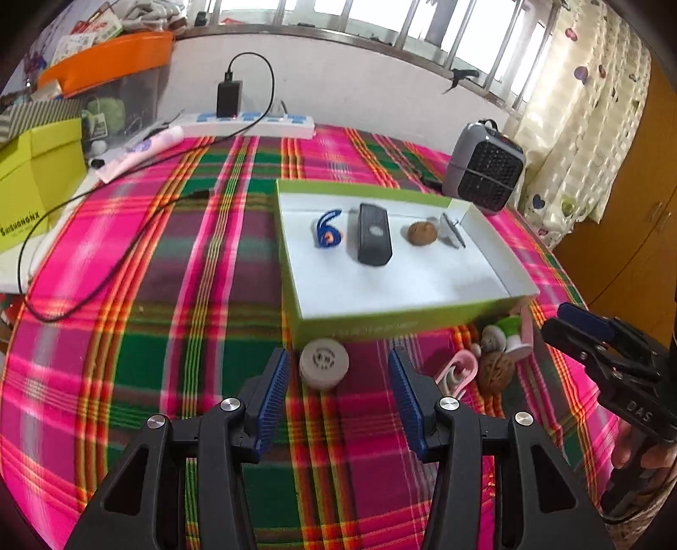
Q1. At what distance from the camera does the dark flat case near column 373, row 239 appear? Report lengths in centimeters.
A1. Maybe 20.7 centimeters.

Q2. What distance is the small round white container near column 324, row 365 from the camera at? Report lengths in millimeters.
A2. Close to 137 millimeters.

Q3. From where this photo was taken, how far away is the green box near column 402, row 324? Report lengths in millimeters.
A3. The depth is 163 millimeters.

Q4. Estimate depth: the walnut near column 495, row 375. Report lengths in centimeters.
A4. 15.5 centimeters from the camera.

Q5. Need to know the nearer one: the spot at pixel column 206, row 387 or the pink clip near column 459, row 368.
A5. the spot at pixel column 206, row 387

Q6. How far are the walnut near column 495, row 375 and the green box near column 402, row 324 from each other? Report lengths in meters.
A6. Roughly 0.082 meters.

